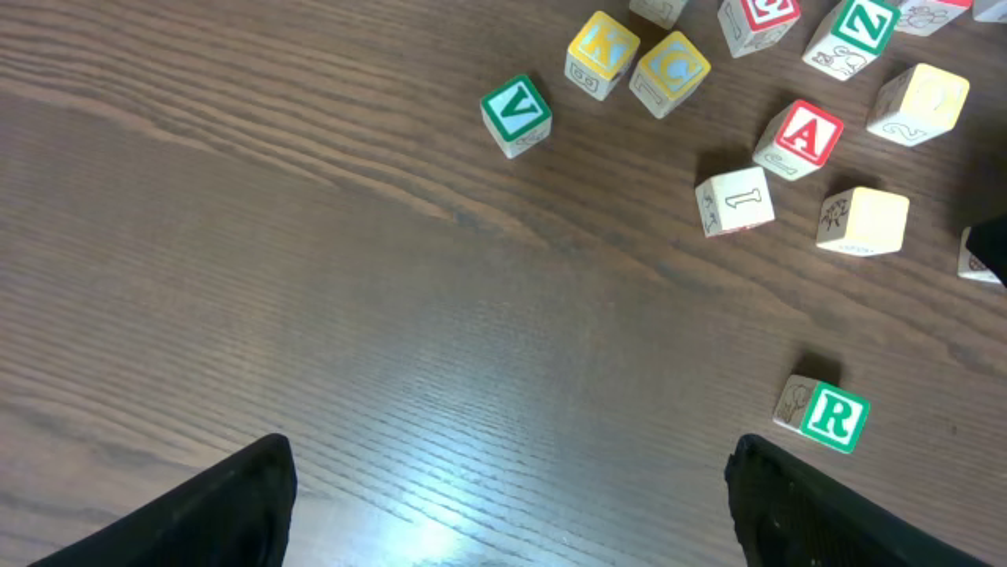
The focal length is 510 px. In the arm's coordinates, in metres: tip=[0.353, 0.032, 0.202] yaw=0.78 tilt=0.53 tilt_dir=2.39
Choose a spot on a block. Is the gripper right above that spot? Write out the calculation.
Block: pixel (801, 137)
Where the gripper would land: (512, 369)
Error right in the picture: about 0.156 m
Error up in the picture: about 0.129 m
Picture right, in the arm's axes = (cos(yaw), sin(yaw)) = (cos(0.78), sin(0.78)) = (0.711, 0.703)
Picture up, in the arm's axes = (-sin(yaw), cos(yaw)) = (-0.703, 0.711)
Move = error right * picture right + error up * picture up = 0.156 * (0.711, 0.703) + 0.129 * (-0.703, 0.711) = (0.020, 0.201) m
Target = tip + move = (0.353, 0.032) + (0.020, 0.201) = (0.373, 0.233) m
Length of the move = sqrt(0.020^2 + 0.201^2) = 0.202 m
Lined up (within 0.02 m)? 0.202 >= 0.02, so no
